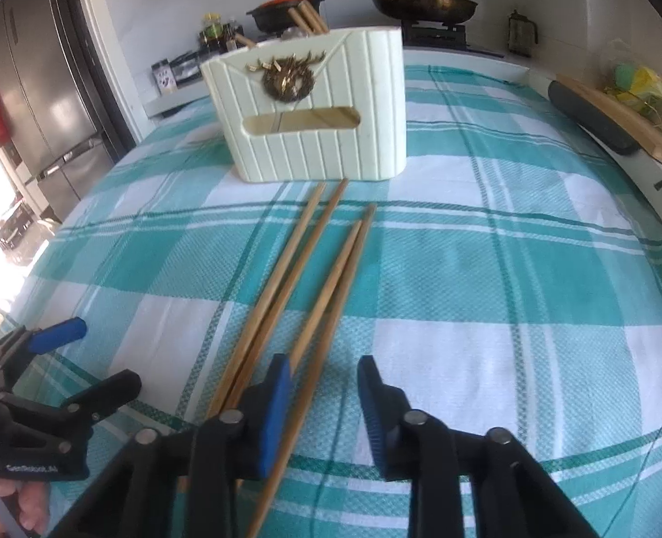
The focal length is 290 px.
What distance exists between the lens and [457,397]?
11.5 centimetres

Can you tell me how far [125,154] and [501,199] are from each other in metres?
0.97

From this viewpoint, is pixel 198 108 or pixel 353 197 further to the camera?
pixel 198 108

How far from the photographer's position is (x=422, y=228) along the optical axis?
0.19 m

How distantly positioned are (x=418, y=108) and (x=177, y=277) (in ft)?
1.19

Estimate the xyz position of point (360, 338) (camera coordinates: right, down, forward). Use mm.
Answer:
(15, 35, 143)

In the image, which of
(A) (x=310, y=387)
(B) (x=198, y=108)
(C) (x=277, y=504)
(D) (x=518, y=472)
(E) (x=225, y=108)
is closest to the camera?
(D) (x=518, y=472)

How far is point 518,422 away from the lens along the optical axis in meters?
0.10

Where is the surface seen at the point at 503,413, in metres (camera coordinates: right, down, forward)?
(0.082, 0.066, 0.105)

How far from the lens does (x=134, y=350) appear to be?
0.15m

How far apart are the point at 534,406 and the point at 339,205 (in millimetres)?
185

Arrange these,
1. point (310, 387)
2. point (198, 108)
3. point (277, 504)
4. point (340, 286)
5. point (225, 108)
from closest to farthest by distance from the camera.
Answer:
point (277, 504), point (310, 387), point (340, 286), point (225, 108), point (198, 108)

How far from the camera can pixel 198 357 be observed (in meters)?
0.15

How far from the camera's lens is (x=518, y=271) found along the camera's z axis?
0.506 ft

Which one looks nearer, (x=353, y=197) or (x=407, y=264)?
(x=407, y=264)

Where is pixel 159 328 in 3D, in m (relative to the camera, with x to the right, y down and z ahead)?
(-0.114, 0.038, 0.162)

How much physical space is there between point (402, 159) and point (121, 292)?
0.858 ft

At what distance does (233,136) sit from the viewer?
0.728ft

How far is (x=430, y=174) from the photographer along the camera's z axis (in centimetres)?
23.0

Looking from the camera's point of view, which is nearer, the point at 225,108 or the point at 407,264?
the point at 407,264

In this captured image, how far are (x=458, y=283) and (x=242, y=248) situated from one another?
0.14 meters

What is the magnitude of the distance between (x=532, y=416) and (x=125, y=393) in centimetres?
21.3

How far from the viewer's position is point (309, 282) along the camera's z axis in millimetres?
171
